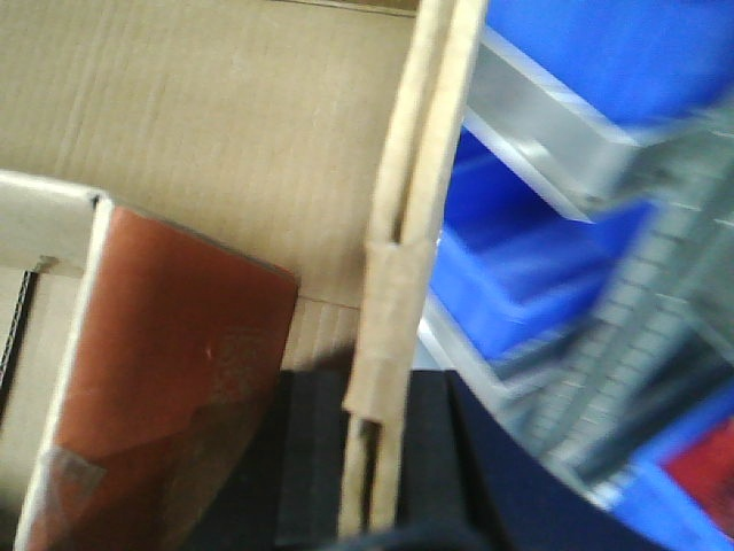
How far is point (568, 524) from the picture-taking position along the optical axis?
66 mm

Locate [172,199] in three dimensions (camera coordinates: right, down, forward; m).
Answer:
(-0.098, -0.029, 0.288)

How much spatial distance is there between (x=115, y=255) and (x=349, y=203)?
15.6 centimetres

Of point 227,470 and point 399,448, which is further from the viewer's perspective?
point 227,470

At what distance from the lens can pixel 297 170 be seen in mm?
278

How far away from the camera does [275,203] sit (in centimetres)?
27.7

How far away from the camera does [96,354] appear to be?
12.4cm

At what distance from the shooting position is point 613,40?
0.55 m

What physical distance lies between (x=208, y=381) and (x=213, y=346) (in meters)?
0.01

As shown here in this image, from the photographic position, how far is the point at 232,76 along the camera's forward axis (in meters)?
0.29

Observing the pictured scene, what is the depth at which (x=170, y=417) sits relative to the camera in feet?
0.51

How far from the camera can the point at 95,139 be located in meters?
0.29

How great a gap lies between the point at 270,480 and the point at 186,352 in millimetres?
85

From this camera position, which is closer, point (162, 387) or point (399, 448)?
point (399, 448)

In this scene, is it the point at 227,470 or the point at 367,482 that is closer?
the point at 367,482

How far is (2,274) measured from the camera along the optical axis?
0.27m

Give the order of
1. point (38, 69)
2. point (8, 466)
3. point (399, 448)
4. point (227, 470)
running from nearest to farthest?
point (399, 448) < point (227, 470) < point (8, 466) < point (38, 69)

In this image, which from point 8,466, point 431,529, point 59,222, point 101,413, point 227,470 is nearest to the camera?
point 431,529

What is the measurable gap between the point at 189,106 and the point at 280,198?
7.0 cm

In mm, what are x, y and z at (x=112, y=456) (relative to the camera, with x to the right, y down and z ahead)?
(-60, 48, 134)

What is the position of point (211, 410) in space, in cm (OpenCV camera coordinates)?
(-4.8, 4.9, 17.9)

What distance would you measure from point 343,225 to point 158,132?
110 millimetres

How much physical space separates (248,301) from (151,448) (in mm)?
57
